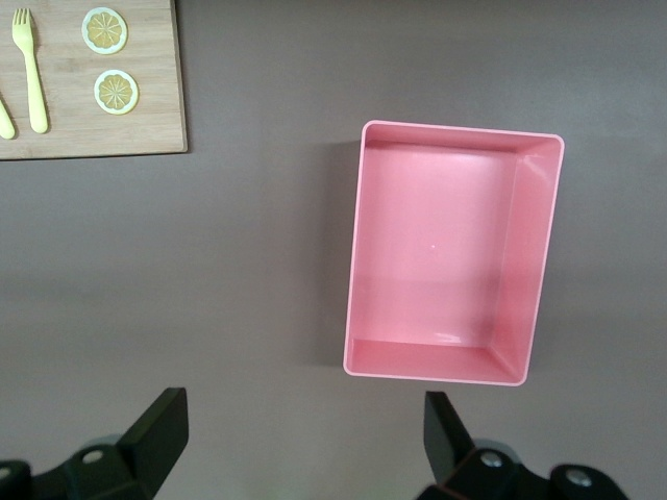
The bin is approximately 25 centimeters in width.
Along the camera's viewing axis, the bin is 59 centimeters out.
